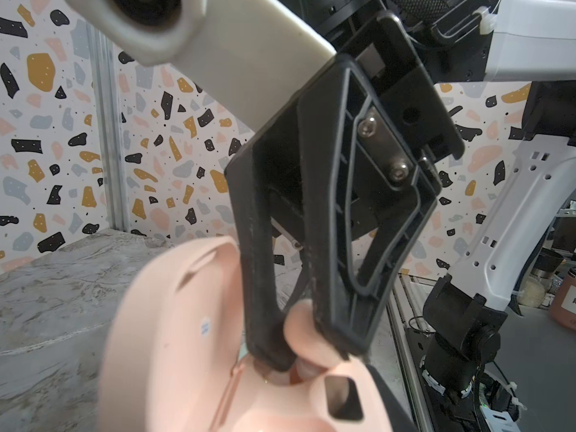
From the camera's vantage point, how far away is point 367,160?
10.4 cm

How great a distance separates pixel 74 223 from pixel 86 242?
0.057 metres

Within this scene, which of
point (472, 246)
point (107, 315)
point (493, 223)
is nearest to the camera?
point (493, 223)

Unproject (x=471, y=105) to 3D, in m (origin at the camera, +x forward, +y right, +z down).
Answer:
(0.581, 0.396, -0.222)

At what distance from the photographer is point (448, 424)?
32.6cm

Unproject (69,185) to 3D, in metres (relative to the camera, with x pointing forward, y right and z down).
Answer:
(0.648, -0.495, -0.062)

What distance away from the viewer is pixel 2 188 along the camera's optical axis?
0.523m

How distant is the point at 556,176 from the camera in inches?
11.41

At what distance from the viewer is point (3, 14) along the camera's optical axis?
49.2cm

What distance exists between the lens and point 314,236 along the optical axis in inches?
2.88

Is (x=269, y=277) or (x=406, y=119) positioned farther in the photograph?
(x=406, y=119)

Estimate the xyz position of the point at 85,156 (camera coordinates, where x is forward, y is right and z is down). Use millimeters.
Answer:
(674, -476, -128)

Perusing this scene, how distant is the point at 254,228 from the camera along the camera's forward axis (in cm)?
9.1

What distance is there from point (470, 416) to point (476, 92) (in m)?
0.568

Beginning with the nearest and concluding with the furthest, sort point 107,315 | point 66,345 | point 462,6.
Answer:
point 462,6, point 66,345, point 107,315

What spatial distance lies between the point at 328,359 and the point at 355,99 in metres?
0.079

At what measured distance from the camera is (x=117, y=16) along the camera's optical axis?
9.2cm

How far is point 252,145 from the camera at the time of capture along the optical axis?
0.119 m

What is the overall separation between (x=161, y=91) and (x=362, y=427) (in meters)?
0.776

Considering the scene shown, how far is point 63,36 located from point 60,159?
23.0 cm

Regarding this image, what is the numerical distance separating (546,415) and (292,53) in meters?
0.550

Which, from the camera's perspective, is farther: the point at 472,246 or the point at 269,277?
the point at 472,246

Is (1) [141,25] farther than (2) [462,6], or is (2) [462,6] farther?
(2) [462,6]
